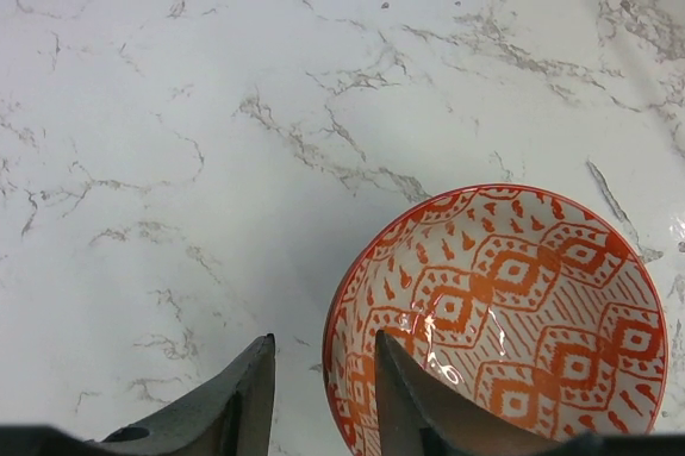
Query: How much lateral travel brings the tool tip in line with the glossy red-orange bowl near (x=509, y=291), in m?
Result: right: 0.067m
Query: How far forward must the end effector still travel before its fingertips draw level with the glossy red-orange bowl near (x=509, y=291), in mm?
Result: around 27mm
